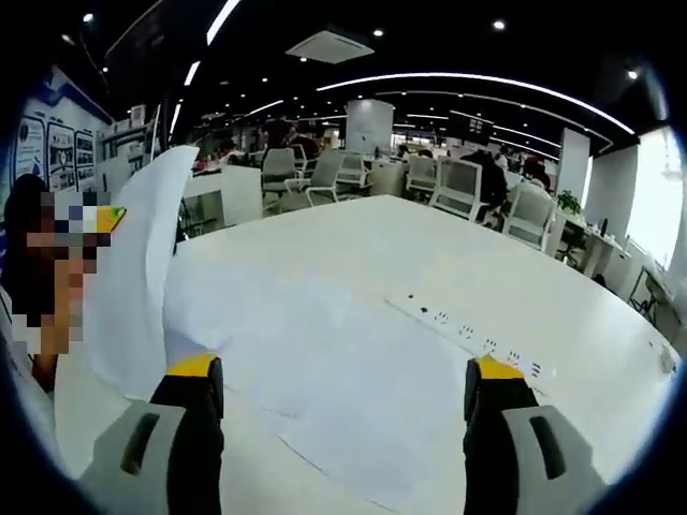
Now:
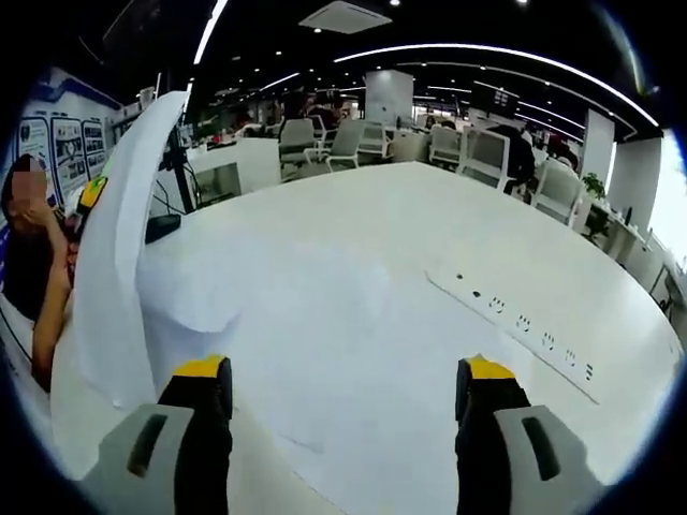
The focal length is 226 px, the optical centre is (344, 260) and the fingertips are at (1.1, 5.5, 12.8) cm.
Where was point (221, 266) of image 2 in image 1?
[216, 291]
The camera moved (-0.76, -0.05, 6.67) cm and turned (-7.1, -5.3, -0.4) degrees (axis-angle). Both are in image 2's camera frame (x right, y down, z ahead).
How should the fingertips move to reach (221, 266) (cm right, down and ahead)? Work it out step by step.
Same point in image 1: (216, 291)
Lens distortion: too large to triangulate
Depth by eye ≈ 27.6 cm
Right of the camera ≈ -16.7 cm
Down from the camera ≈ 0.8 cm
From the fingertips = (right, down, depth) − fingertips = (-16.7, 0.8, 27.6) − (1.1, 5.5, 12.8) = (-17.8, -4.7, 14.8) cm
Would the fingertips close on that exact spot? no
